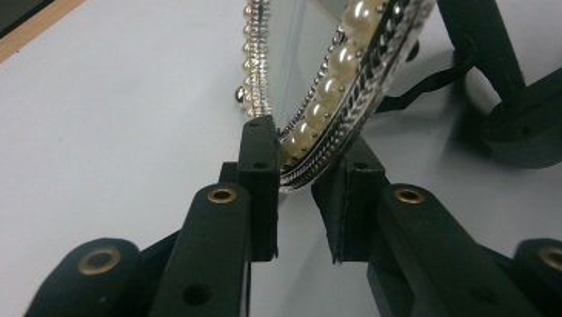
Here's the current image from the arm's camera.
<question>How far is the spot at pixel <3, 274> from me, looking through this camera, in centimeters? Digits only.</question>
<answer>14.4</answer>
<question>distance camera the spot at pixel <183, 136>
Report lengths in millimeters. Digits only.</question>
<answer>173</answer>
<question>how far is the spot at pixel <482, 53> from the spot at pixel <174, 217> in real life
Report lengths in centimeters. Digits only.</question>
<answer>14.2</answer>
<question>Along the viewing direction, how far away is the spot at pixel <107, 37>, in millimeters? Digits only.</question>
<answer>248</answer>
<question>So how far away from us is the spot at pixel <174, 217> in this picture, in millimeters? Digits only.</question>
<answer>146</answer>
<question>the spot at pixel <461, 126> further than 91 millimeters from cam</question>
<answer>Yep.</answer>
